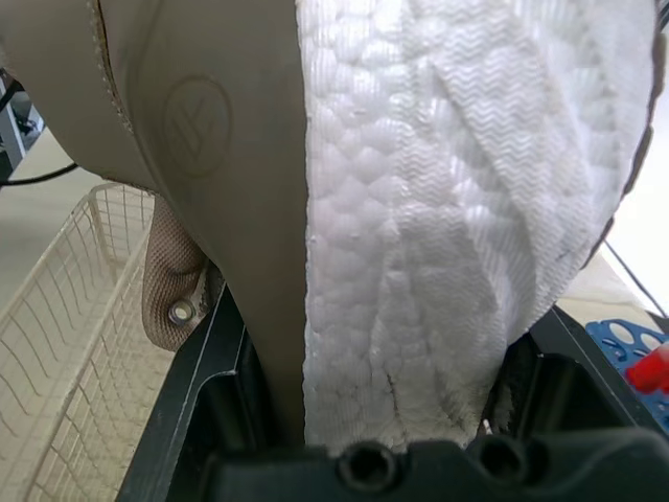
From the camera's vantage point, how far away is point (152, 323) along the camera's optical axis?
9.3 centimetres

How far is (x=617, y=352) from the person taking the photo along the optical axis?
15.78 inches

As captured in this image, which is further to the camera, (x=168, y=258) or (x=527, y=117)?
(x=168, y=258)

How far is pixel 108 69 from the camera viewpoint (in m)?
0.07

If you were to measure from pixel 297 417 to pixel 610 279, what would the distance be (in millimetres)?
613

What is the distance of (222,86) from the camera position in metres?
0.06

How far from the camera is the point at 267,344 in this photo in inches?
2.55

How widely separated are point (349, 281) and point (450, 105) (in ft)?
0.10

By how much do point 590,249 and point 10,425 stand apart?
1.135 feet

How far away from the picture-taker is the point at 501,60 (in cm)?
6.2

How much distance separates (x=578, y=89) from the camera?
0.07 m

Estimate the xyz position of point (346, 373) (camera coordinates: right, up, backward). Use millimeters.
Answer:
(2, -18, -62)

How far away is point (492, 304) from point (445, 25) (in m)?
0.04

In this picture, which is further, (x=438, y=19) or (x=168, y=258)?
(x=168, y=258)

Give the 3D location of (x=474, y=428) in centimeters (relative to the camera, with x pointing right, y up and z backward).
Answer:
(2.4, -3.0, -7.0)

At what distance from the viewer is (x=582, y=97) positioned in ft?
0.22

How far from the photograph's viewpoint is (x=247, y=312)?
0.06 m

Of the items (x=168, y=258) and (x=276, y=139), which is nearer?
(x=276, y=139)

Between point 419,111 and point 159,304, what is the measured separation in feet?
0.22

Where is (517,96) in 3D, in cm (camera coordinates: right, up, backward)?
(2.8, 2.4, -6.3)

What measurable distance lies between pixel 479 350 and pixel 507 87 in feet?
0.13
